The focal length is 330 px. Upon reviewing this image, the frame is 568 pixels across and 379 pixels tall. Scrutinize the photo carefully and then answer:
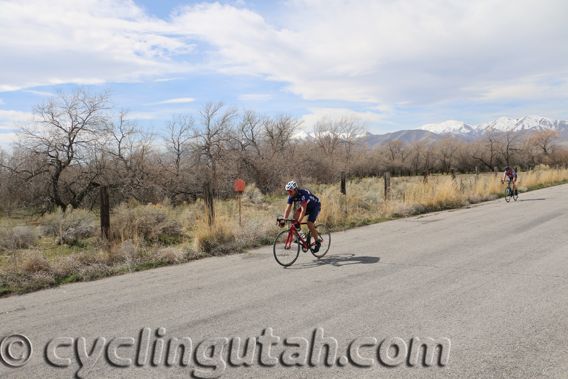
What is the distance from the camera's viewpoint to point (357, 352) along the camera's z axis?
332cm

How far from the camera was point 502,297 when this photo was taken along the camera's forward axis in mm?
4543

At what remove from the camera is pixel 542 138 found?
7138 centimetres

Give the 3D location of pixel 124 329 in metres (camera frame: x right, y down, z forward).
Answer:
(-1.97, 1.72, 4.07)

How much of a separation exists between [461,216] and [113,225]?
1239cm

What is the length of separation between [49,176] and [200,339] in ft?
49.8

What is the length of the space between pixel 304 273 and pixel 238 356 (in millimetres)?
3001

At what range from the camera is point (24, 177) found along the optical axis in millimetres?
14844

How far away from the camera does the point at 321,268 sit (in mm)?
6582

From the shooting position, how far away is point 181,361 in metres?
3.32

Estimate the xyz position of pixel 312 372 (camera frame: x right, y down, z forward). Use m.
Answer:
(0.26, 1.68, 3.03)

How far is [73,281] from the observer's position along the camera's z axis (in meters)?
6.41

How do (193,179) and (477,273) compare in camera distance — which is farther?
(193,179)

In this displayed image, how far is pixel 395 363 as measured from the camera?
314cm

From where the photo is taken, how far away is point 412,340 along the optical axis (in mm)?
3500

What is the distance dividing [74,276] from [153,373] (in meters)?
4.49

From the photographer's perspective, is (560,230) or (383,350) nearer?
(383,350)

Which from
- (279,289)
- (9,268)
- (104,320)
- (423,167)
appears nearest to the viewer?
(104,320)

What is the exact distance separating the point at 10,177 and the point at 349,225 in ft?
48.3

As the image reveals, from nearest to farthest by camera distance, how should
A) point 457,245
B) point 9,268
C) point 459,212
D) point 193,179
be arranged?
point 9,268
point 457,245
point 459,212
point 193,179

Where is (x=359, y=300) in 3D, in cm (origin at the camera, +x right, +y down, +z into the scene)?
(106, 156, 463)

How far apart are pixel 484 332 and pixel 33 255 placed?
7.79 m

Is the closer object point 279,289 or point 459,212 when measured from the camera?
point 279,289
